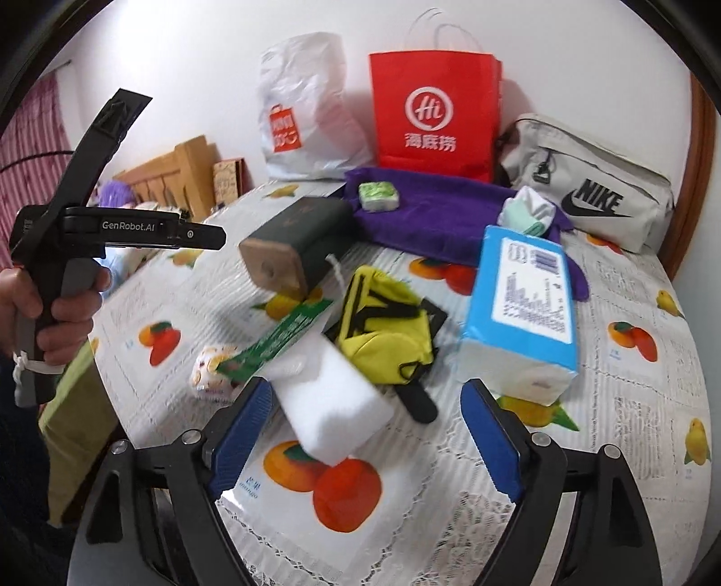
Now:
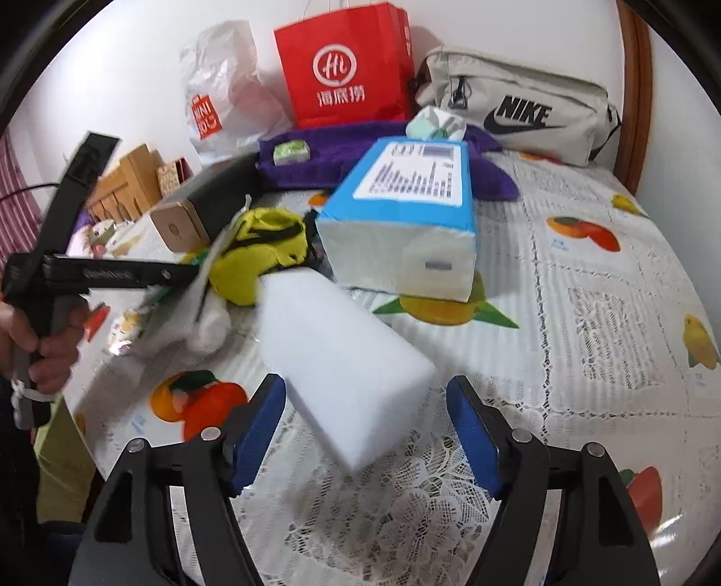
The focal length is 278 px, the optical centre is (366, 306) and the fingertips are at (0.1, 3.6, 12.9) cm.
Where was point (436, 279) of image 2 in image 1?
[534, 391]
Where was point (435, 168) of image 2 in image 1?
[548, 290]
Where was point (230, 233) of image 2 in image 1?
[351, 296]
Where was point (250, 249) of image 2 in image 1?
[395, 339]
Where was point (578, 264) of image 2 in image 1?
[625, 374]
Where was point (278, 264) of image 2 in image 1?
[419, 360]
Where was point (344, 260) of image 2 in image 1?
[472, 364]
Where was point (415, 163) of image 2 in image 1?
[531, 277]
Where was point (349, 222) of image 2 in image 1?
[493, 347]
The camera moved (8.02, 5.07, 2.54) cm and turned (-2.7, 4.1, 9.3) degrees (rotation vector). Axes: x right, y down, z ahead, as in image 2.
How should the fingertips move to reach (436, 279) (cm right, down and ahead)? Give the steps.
Match in image 1: (534, 391)
Lens distortion: too large to triangulate
Depth by eye ≈ 15.9 cm
Right of the camera = (x − centre x) × depth ÷ focal length = (436 − 366) × 15.9 ÷ 278 = 4.0 cm
Down from the camera = (y − centre y) × depth ÷ focal length = (279 − 306) × 15.9 ÷ 278 = -1.5 cm
From the fingertips = (right, down, depth) − fingertips = (4.0, -1.5, 15.9) − (0.1, 3.6, 12.9) = (3.9, -5.1, 3.0) cm
Is that point where the fingertips would close? no
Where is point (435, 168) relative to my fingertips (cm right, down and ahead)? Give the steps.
Match in image 1: (548, 290)
Lens distortion: too large to triangulate
Depth by eye ≈ 17.2 cm
Right of the camera ≈ 4.8 cm
Down from the camera ≈ -9.6 cm
From the fingertips = (right, down, depth) − fingertips = (4.8, -9.6, 17.2) − (0.1, 3.6, 12.9) = (4.7, -13.2, 4.3) cm
Is that point where the fingertips would close? no
